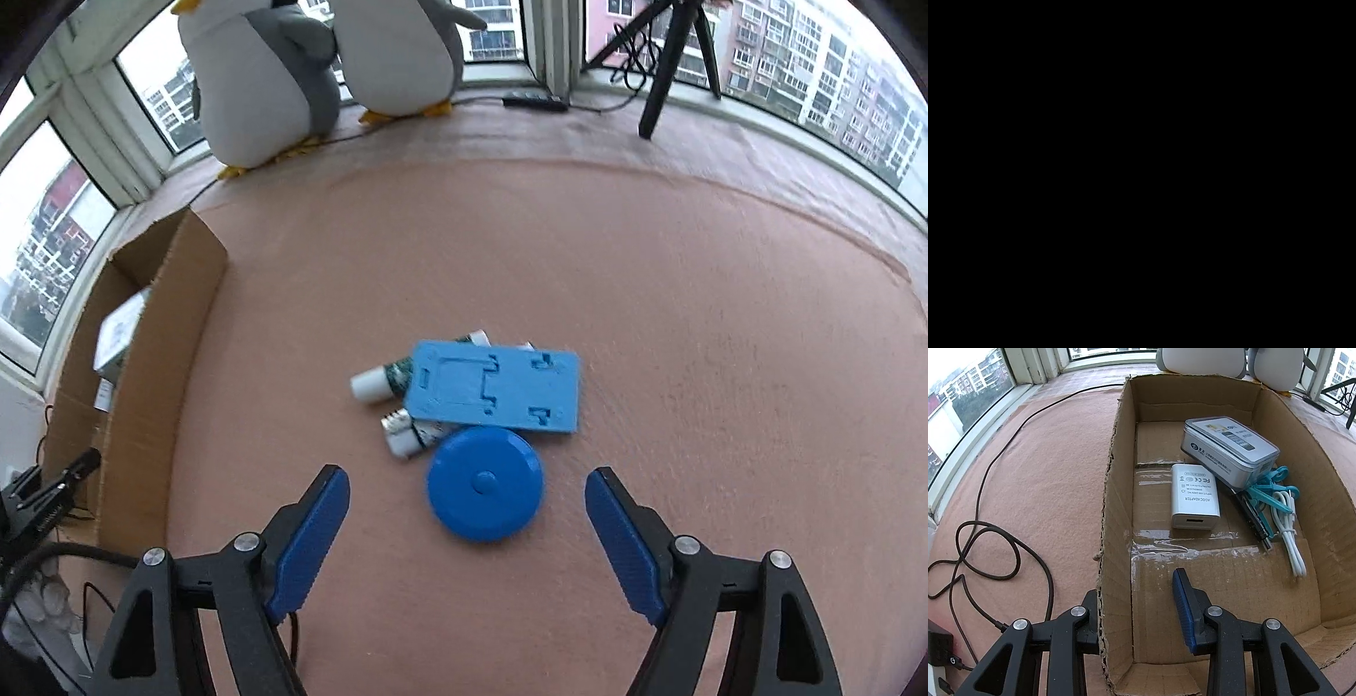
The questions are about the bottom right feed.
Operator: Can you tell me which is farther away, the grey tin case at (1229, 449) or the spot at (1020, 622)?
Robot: The grey tin case at (1229, 449).
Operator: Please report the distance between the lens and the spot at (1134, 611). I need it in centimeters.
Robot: Around 12cm.
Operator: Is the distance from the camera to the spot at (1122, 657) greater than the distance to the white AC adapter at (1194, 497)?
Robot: No.
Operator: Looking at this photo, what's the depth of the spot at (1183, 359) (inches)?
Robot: Around 10in.
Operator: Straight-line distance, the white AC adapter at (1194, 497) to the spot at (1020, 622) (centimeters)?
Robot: Around 13cm.
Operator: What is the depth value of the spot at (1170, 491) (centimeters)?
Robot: Around 17cm.
